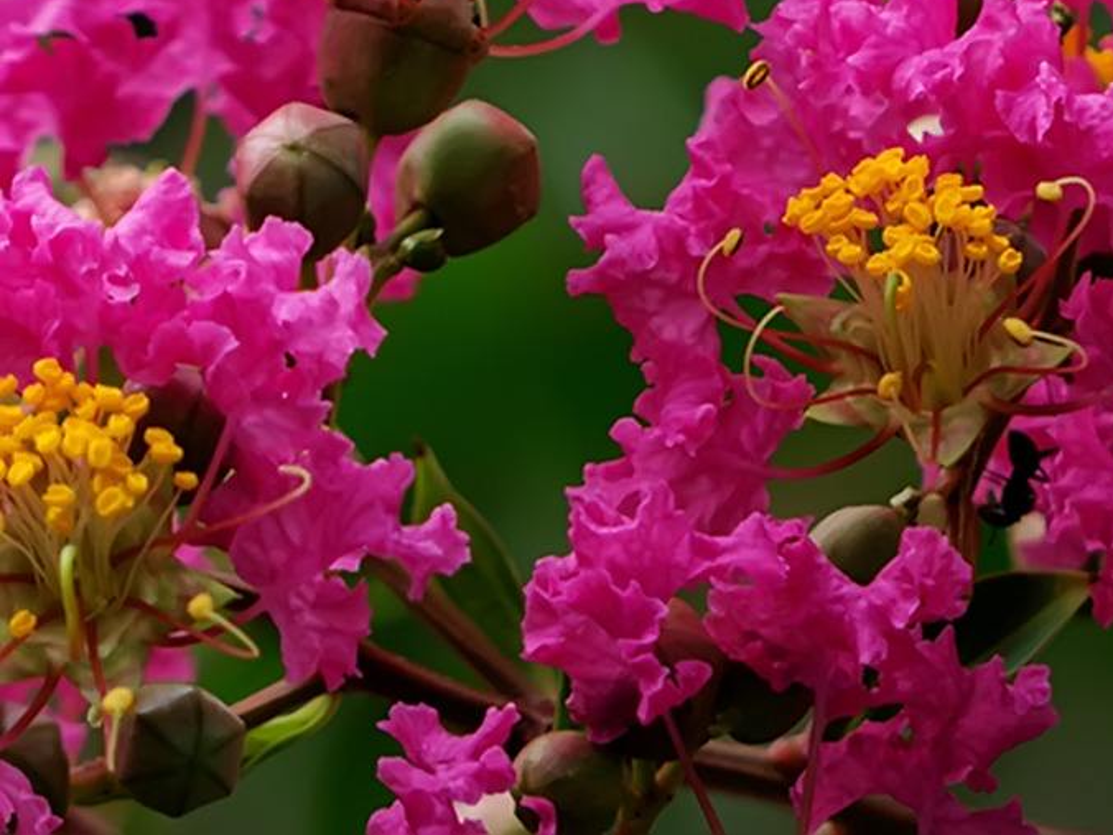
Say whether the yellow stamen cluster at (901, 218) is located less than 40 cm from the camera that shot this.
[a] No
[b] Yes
b
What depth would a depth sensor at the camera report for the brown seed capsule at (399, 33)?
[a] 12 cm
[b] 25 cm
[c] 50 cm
b
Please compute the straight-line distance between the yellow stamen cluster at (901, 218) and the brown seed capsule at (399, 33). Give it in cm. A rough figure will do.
3 cm
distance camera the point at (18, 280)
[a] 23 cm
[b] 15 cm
a
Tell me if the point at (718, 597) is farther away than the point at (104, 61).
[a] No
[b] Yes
a
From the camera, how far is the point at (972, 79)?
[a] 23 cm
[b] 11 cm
a
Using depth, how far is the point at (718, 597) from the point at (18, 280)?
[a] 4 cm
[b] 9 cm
a
